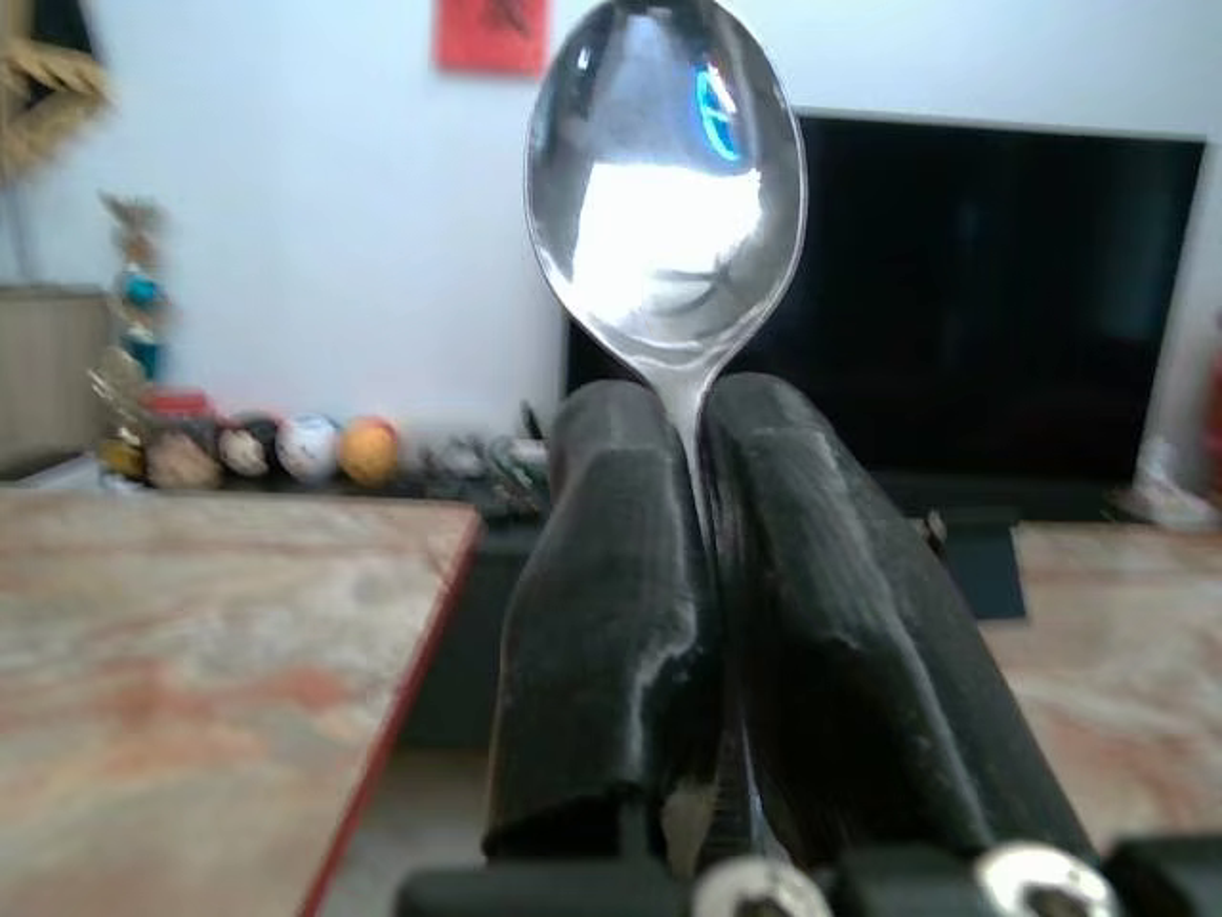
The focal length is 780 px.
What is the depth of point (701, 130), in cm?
10.9
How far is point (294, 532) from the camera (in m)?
0.771
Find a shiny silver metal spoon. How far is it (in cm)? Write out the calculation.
Position in the image: (663, 144)
Endpoints: (539, 258), (797, 258)
Span in pixels = 797 - 539 = 258 px
Actual span ~ 3.6 cm
Distance from the camera = focal length * actual span / span in pixels = 780 * 3.6 / 258 = 10.9 cm
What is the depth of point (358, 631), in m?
0.547
